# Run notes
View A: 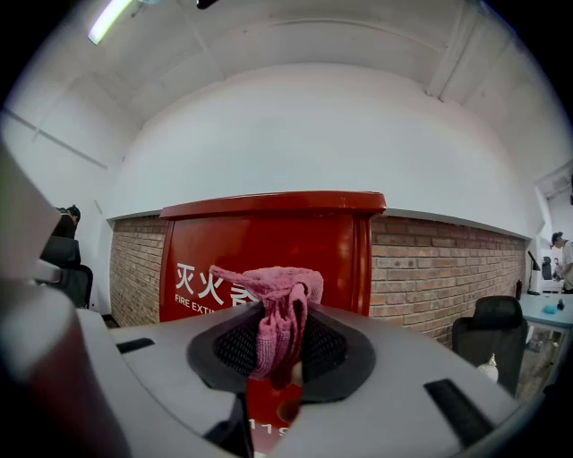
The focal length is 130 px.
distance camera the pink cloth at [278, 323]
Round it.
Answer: ~8 cm
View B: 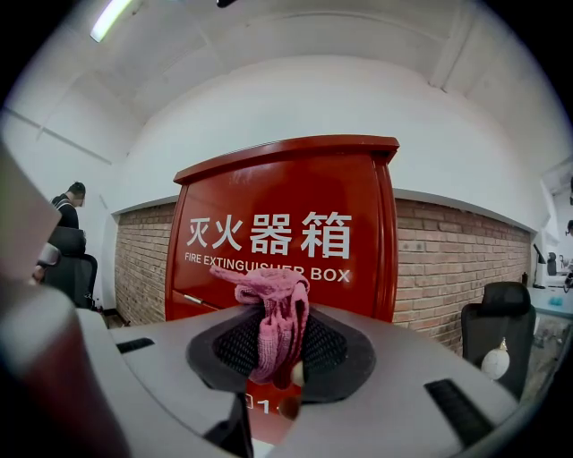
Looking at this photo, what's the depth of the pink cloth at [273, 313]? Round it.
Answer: ~9 cm
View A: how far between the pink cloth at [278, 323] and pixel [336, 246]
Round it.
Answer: ~9 cm
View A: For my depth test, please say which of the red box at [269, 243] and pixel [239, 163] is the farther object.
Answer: pixel [239, 163]
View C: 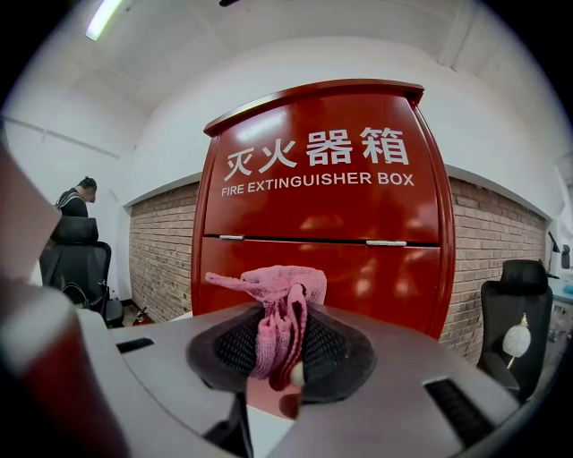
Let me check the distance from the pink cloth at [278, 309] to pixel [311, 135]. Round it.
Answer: ~17 cm
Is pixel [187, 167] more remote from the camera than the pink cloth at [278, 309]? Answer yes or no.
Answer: yes
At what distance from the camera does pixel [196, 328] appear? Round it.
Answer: ~5 cm
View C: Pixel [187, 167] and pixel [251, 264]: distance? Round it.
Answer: ~95 cm
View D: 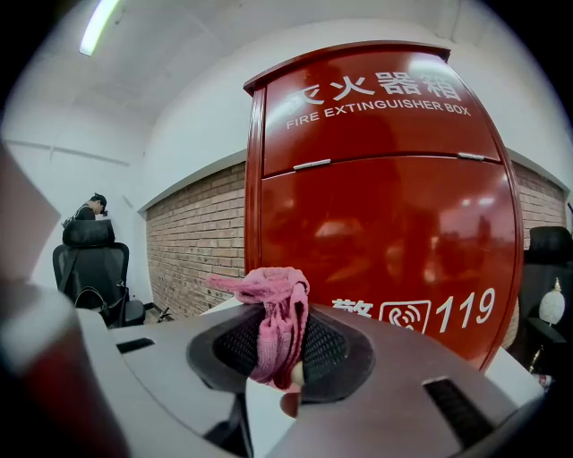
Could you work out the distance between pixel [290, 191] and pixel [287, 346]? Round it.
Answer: ~13 cm
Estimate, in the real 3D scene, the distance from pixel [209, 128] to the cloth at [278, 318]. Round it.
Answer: ~113 cm
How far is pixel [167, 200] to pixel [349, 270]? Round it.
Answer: ~169 cm
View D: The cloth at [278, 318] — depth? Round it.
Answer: ~9 cm
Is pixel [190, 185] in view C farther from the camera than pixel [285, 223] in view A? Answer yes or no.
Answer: yes
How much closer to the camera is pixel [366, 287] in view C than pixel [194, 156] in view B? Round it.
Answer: 61 cm
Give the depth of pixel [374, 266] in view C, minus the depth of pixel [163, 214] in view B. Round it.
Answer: -78 cm
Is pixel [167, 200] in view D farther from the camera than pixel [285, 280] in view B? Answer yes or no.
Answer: yes
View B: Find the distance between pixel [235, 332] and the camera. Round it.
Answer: ~6 cm
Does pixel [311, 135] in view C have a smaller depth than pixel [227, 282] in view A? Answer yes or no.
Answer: yes
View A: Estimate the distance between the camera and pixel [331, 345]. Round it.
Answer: ~6 cm
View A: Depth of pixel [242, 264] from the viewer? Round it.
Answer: ~15 cm
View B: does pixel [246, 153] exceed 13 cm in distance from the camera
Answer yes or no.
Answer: yes
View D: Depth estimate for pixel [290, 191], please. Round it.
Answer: ~13 cm
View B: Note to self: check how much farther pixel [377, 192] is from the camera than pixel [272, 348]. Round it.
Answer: ~4 cm
